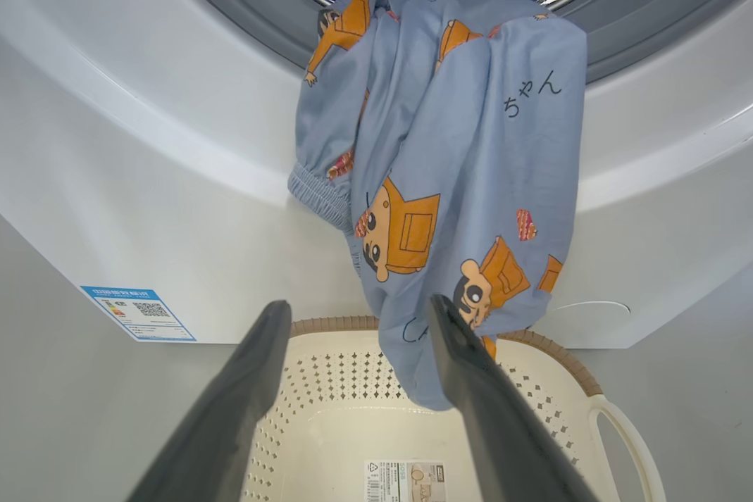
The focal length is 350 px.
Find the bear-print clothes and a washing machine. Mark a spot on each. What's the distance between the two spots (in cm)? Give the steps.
Bear-print clothes: pixel (453, 162), depth ≈ 15.9 cm
Washing machine: pixel (129, 210), depth ≈ 21.8 cm
Gap across the image ≈ 19.1 cm
Depth gap = 21.8 - 15.9 = 5.9 cm
Total distance = sqrt(gap across the image^2 + depth gap^2) = sqrt(19.1^2 + 5.9^2) = 20.0 cm
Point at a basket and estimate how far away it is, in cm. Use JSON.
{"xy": [341, 380], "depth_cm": 34.7}
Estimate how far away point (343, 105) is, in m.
0.163
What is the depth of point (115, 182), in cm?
20.1
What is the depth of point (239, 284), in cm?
28.5
